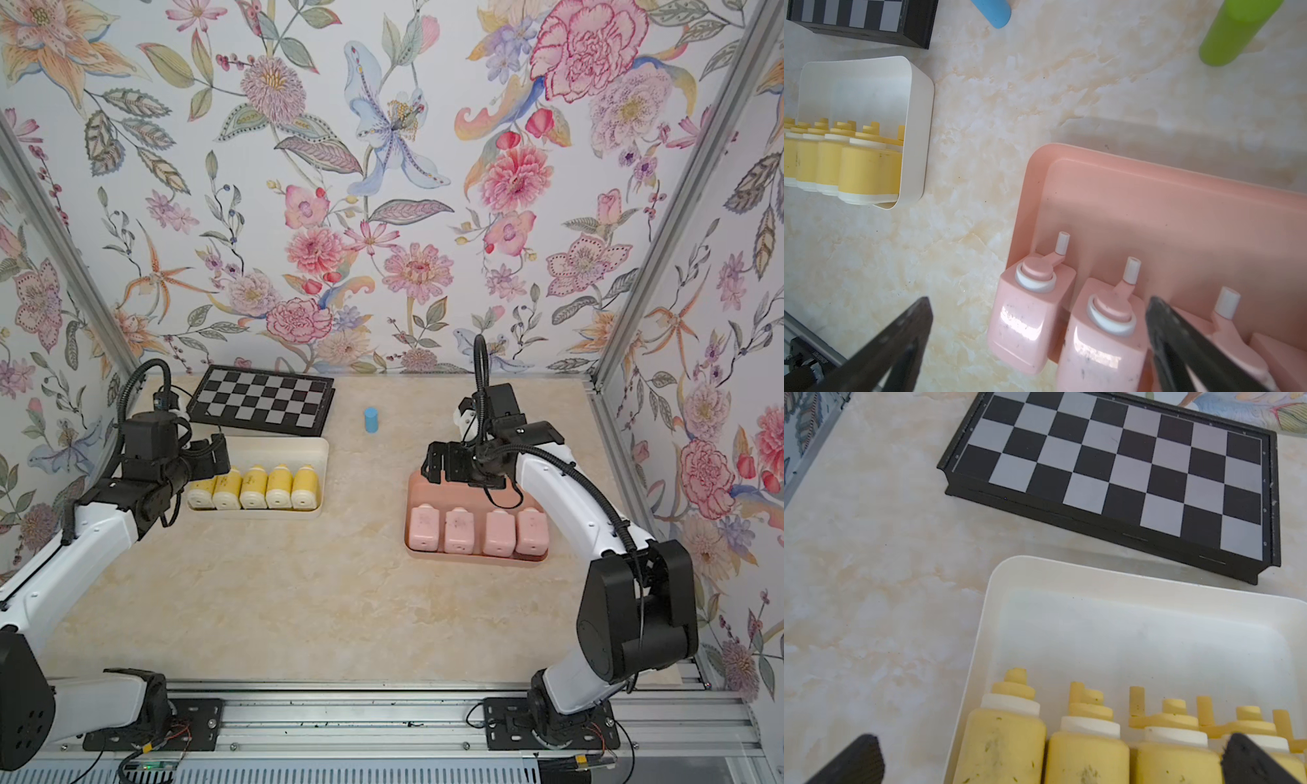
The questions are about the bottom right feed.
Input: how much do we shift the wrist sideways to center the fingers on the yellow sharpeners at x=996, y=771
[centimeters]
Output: left by 2.8 centimeters
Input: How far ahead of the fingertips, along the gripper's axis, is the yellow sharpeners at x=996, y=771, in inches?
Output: around 1.9 inches
